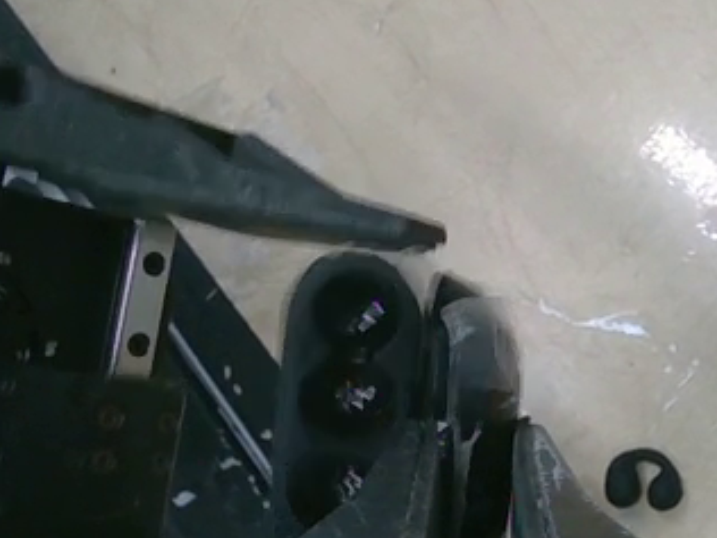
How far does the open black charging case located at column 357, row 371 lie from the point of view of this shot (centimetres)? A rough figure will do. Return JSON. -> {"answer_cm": 15}
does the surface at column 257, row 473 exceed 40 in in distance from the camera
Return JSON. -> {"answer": false}
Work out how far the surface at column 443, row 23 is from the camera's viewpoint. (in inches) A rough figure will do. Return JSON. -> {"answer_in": 16}
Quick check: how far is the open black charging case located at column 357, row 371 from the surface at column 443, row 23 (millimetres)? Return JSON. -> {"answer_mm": 299}
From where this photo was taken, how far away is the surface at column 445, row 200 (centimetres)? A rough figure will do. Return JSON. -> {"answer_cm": 39}
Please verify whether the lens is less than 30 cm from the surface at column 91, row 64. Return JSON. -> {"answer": false}
